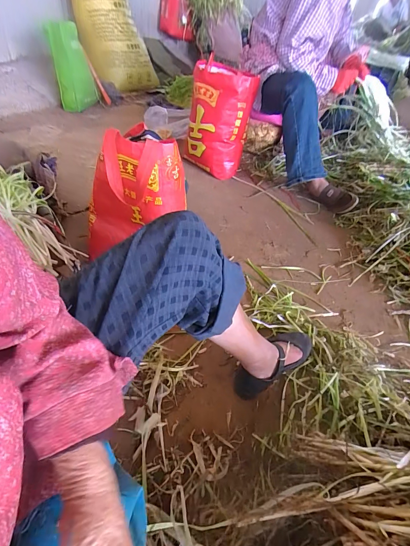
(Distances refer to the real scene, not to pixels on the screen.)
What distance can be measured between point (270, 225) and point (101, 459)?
3.219ft

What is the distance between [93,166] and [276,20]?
914 mm

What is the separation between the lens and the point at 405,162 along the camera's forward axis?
54.45 inches

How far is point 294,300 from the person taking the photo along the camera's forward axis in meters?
0.846

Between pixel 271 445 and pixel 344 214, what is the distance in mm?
925

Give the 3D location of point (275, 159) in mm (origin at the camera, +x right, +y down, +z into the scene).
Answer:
(330, -533, 1446)

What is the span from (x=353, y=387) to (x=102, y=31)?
90.17 inches

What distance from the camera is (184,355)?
2.287 ft

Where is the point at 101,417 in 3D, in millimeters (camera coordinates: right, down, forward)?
(-88, 123, 253)

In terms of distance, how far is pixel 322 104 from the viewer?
4.550ft

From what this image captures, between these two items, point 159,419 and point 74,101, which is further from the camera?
point 74,101

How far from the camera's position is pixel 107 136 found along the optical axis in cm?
59.8

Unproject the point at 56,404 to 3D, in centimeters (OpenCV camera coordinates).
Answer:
(-12.1, 10.7, 24.0)

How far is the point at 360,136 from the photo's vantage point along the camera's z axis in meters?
1.460

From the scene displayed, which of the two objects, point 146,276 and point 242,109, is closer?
point 146,276

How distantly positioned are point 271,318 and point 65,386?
0.618 metres

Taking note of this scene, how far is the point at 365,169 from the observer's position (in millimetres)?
1373

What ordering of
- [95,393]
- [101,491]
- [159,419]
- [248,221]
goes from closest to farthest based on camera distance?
[101,491]
[95,393]
[159,419]
[248,221]

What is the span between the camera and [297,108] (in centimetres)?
111.3

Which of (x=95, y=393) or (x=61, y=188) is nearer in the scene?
(x=95, y=393)

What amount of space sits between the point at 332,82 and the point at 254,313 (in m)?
1.087

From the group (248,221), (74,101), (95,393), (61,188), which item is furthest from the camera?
(74,101)

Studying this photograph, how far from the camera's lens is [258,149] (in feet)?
5.034
